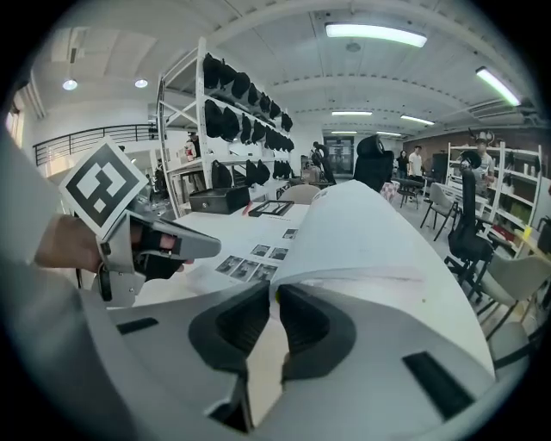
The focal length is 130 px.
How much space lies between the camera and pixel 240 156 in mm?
1013

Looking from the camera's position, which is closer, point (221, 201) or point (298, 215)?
point (298, 215)

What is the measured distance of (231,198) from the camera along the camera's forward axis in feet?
1.464

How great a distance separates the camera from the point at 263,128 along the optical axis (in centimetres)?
116.4

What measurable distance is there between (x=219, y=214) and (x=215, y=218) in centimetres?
3.9

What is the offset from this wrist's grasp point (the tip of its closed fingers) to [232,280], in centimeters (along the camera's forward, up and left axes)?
(5.8, -3.3, 5.1)

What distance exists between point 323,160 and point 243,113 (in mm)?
885

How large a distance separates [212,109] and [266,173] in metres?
0.778

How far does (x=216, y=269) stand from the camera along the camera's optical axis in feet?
0.615

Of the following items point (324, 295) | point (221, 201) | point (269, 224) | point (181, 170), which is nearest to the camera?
point (324, 295)

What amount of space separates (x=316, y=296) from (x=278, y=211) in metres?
0.337

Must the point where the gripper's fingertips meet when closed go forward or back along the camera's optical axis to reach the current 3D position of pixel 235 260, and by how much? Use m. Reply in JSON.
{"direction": "forward", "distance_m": 0.098}

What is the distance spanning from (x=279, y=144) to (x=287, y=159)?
50.6 centimetres

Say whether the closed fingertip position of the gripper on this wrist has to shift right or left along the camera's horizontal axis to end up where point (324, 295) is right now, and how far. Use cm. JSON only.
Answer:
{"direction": "right", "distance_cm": 4.0}

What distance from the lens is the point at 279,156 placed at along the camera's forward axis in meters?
1.854

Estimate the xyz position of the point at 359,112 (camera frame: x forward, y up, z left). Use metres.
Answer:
(2.705, 3.036, -2.426)

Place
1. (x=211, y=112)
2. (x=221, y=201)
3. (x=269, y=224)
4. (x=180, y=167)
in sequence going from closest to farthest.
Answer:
1. (x=269, y=224)
2. (x=221, y=201)
3. (x=211, y=112)
4. (x=180, y=167)

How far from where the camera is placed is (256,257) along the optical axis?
0.208m

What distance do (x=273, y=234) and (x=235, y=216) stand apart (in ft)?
0.668

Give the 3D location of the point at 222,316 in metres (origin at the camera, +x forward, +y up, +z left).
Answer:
(0.058, -0.054, 0.029)

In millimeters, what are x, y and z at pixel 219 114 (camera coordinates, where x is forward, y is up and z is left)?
(661, 666, 356)

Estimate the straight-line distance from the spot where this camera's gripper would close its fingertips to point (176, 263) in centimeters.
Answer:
12.3

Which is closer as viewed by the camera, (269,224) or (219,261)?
(219,261)

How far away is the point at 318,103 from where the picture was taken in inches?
120.02

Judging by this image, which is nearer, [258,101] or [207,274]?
[207,274]

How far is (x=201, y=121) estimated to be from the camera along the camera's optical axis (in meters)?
0.621

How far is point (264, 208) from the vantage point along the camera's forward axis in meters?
0.452
